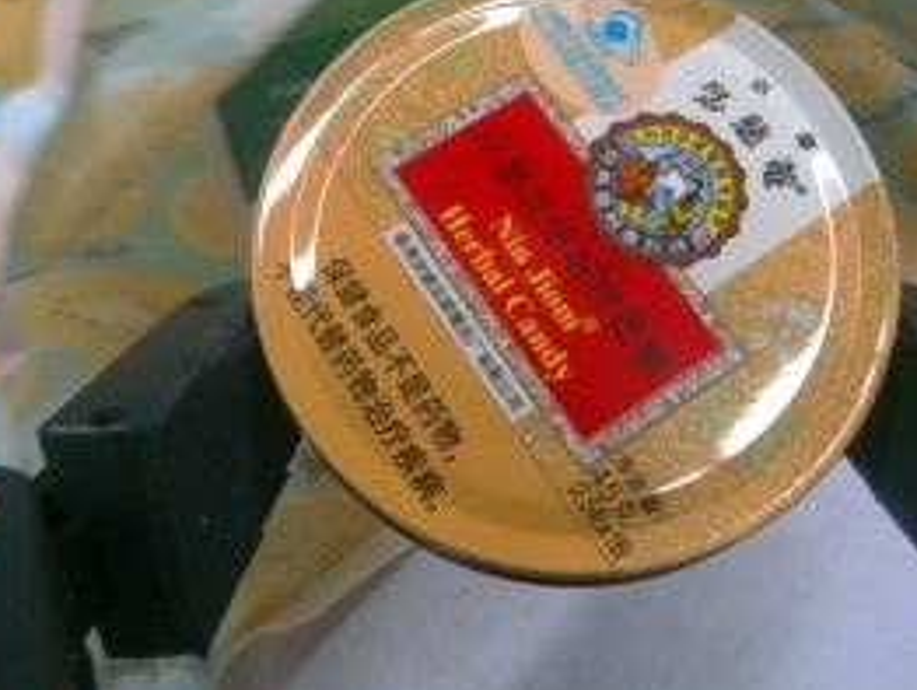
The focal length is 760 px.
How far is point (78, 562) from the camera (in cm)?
6.8
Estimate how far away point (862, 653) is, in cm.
16.8
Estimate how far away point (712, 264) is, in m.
0.083
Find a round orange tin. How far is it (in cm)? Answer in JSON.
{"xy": [572, 260], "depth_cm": 8.2}
